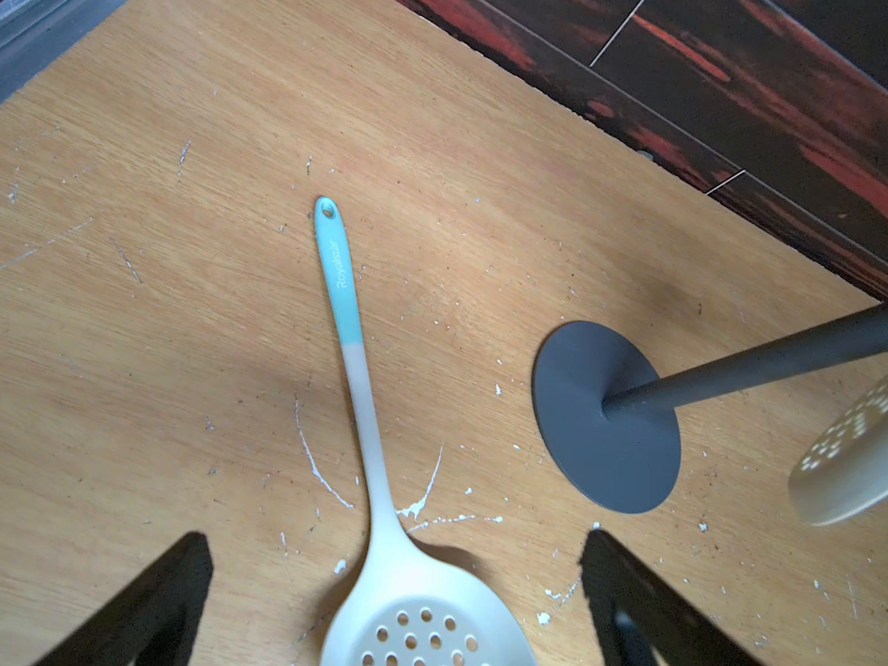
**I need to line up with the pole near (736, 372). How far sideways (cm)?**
Maybe 19.7 centimetres to the right.

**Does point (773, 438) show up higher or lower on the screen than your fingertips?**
In the photo, point (773, 438) appears higher than the fingertips.

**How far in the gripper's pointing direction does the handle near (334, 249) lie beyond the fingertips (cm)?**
19.3 centimetres or so.

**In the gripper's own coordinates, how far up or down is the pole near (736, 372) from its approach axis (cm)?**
Move 2.9 centimetres down.

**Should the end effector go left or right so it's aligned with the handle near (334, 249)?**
Going by the photo, left.

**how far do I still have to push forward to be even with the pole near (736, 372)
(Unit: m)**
0.122 metres forward.

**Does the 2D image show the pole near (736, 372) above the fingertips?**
Yes.

